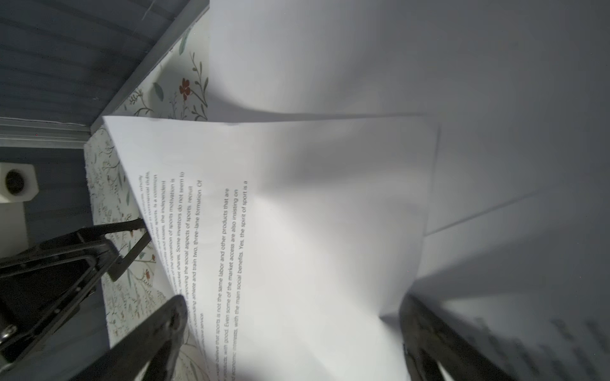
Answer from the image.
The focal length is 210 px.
the depth at the surface at (349, 291)?
A) 201 mm
B) 111 mm
C) 61 mm
D) 33 mm
B)
Please determine whether the files at (296, 215) is closer to the camera than the surface at (362, 35).
A) Yes
B) No
B)
How far off is the surface at (280, 137) from whoever took this picture?
A) 125 mm
B) 73 mm
C) 42 mm
A)
I want to know how far the surface at (345, 16) is from the camera.
A) 189 mm
B) 98 mm
B)
Please report the distance between the lens and the surface at (331, 67).
A) 105 mm
B) 215 mm
A)
Does the surface at (494, 310) sit beyond the 160 mm mark from the camera?
A) Yes
B) No
B)
Estimate how far the surface at (296, 213) lies from the files at (296, 215) in the physical scene. Use mm.
1 mm
